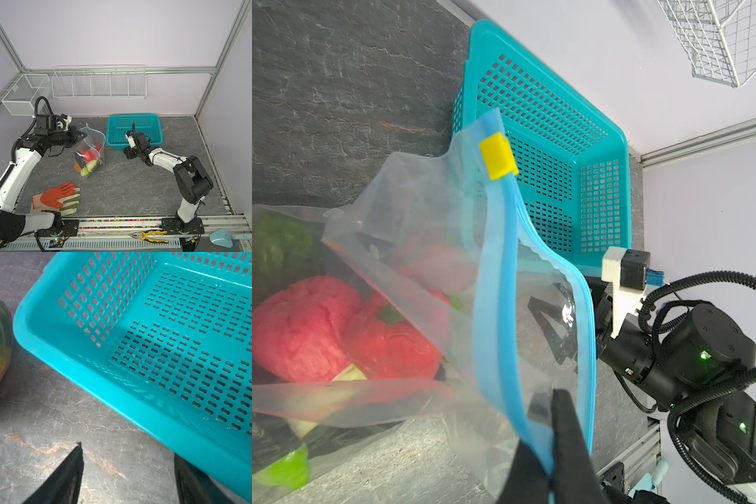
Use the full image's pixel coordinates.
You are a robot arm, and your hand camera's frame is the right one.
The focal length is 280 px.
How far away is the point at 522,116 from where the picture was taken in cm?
44.7

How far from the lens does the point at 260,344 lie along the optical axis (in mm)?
219

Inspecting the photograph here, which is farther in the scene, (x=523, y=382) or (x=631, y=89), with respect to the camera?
(x=631, y=89)

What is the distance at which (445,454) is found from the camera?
37.1 cm

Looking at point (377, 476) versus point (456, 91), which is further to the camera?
point (456, 91)

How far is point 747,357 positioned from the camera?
9.29 inches

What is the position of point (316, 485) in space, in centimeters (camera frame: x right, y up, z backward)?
(-17.1, -20.2, -29.5)

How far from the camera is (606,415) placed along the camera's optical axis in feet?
1.945

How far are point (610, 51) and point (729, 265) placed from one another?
0.553 meters

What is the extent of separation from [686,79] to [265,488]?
80.7 cm

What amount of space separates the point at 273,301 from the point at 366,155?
171 mm

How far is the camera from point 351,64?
13.22 inches

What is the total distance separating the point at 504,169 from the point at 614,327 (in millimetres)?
271

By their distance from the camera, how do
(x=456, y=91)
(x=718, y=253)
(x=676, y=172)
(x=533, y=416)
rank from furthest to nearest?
(x=676, y=172), (x=718, y=253), (x=456, y=91), (x=533, y=416)

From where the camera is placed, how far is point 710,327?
251 millimetres

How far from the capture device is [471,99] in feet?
0.999

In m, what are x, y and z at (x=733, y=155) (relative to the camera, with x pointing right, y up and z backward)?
(0.598, 0.236, -0.656)
